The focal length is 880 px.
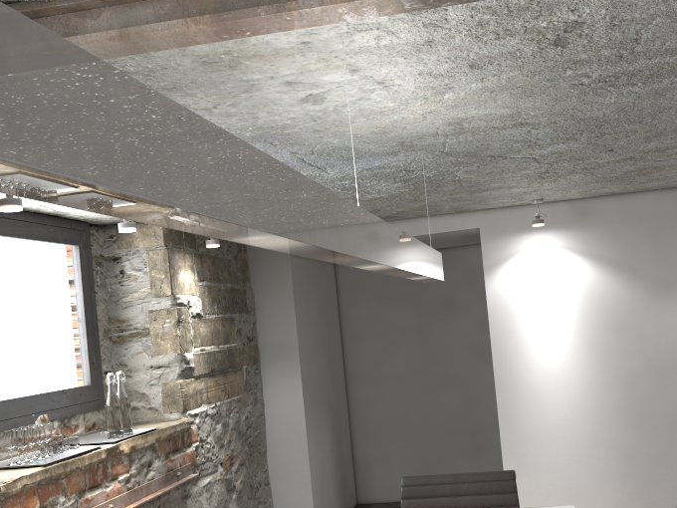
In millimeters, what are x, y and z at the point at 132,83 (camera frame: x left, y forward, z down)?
(187, 824, -155)

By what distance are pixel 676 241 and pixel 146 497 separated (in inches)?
139

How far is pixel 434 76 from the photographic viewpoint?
2448mm

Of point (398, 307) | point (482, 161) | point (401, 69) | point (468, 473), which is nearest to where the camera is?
point (401, 69)

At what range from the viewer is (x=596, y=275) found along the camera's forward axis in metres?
5.57

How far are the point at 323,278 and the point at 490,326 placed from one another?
5.44ft

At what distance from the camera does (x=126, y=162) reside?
79 cm

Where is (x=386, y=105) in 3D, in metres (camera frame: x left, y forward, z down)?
(-0.15, 2.72, -0.45)

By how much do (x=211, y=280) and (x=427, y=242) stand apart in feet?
6.02

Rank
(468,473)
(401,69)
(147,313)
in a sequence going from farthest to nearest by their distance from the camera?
(147,313) > (468,473) > (401,69)

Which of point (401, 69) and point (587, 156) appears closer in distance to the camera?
point (401, 69)

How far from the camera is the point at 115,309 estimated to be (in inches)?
189

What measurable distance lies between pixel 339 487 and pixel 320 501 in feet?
2.07

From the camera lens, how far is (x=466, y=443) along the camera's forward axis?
7031mm

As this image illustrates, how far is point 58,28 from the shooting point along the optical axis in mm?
1750

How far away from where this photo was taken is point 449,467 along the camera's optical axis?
7.05 metres

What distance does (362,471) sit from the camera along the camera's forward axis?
23.6 feet

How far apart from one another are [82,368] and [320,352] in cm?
236

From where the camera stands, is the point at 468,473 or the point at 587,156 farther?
the point at 587,156

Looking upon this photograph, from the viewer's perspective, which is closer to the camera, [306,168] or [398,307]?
[306,168]

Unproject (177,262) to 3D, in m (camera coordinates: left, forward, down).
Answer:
(0.87, 4.84, 0.05)

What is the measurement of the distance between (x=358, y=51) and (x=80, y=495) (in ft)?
7.53

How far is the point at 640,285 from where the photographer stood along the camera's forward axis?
551cm
